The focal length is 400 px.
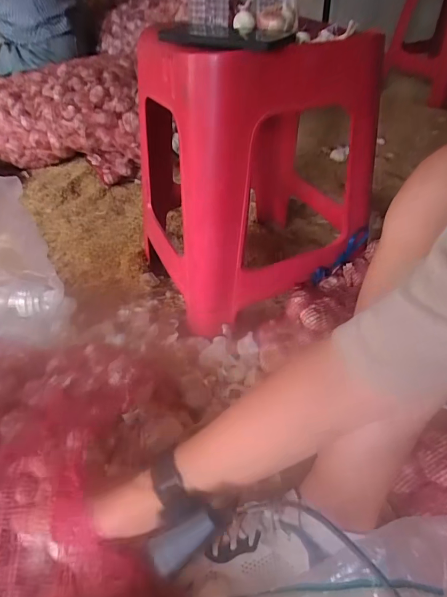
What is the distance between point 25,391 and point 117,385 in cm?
12.8

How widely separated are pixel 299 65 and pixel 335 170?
85.7 cm

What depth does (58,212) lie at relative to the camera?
3.856ft

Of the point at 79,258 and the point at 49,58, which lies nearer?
the point at 79,258

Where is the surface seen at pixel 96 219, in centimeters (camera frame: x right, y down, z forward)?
(-36.3, -22.4, 113.9)

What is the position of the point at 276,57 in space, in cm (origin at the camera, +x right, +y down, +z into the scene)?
(6.1, -28.0, 46.4)

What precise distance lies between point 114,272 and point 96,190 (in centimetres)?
44.7

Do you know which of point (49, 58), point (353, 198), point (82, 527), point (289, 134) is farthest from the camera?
point (49, 58)

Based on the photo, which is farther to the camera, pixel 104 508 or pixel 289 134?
pixel 289 134

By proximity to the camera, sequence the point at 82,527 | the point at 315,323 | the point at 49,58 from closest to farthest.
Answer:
the point at 82,527, the point at 315,323, the point at 49,58

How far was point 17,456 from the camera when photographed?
0.522 meters

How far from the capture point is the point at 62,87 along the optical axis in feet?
3.962

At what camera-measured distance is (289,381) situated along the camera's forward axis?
1.172 feet

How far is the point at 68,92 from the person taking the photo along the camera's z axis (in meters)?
1.200

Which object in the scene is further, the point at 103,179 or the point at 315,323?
the point at 103,179

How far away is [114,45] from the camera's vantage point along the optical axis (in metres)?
1.744

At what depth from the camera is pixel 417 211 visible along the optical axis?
1.418 feet

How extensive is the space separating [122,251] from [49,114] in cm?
55.8

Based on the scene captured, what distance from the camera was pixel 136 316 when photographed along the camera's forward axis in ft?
2.440

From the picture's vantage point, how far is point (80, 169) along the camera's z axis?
1420 mm

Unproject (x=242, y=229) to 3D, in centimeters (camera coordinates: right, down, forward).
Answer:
(2.9, -10.1, 58.6)

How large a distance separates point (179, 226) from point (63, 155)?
54.3 cm

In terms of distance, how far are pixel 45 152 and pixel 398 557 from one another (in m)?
1.394
